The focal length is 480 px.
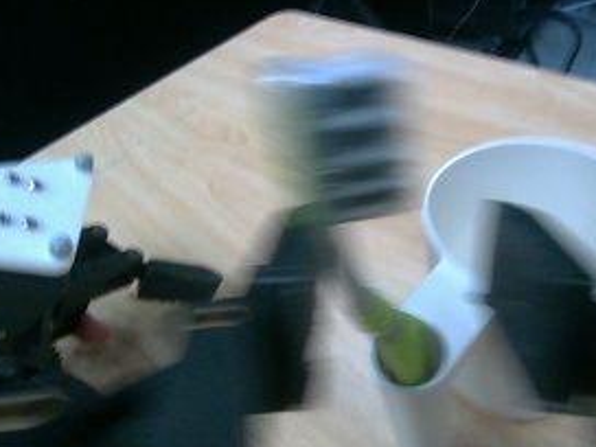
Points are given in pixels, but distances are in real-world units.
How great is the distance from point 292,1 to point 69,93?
2.224 ft

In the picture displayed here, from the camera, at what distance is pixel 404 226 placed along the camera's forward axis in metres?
0.294

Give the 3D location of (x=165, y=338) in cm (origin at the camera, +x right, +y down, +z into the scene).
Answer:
(-7.3, 6.4, 27.8)

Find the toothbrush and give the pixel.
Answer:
(338,163)

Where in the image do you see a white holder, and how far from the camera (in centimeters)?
(452, 301), 13.3 centimeters

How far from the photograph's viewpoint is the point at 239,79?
0.468m

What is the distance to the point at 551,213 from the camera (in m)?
0.186

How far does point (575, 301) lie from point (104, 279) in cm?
22.1

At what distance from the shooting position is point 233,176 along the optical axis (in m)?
0.365

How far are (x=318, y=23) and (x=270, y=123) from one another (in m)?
0.188

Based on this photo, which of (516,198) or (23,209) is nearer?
(23,209)

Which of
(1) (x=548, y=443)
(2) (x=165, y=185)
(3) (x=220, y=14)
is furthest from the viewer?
(3) (x=220, y=14)

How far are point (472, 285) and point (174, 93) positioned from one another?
1.333 feet

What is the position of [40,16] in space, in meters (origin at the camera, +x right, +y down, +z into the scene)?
(-0.477, -0.389, 0.952)

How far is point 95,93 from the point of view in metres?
1.077

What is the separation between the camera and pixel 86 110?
107.5 centimetres

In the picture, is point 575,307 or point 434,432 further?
point 434,432

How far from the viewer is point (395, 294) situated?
261 millimetres

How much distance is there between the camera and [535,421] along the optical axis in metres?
0.193
